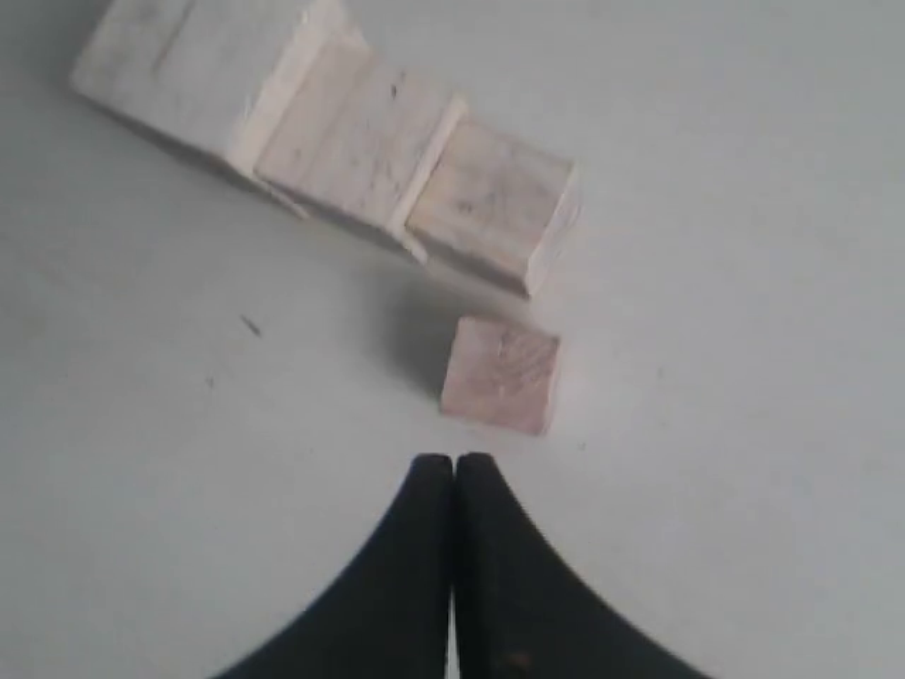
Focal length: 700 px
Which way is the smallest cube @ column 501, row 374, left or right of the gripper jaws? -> right
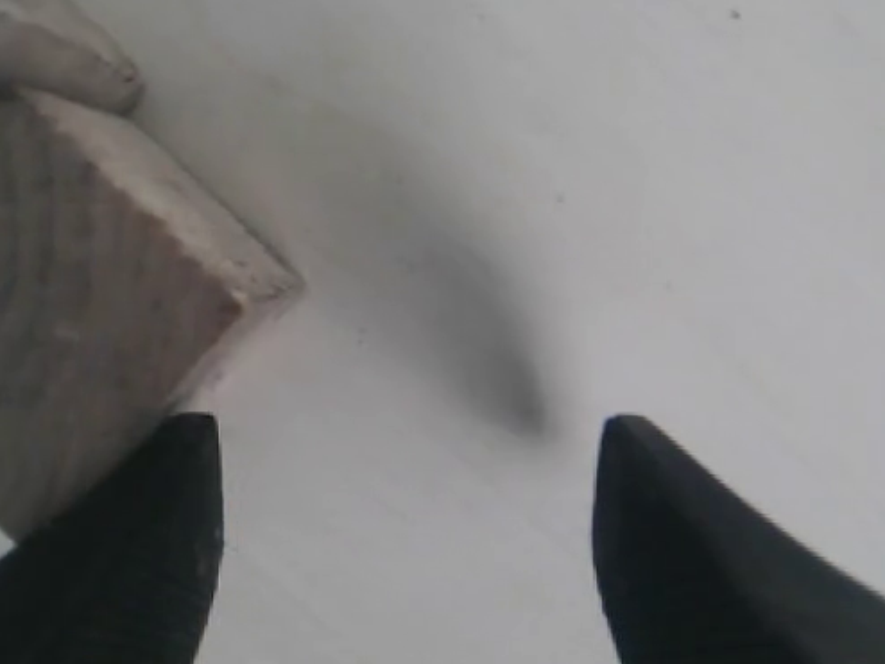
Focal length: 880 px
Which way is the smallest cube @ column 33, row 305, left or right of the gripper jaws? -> left
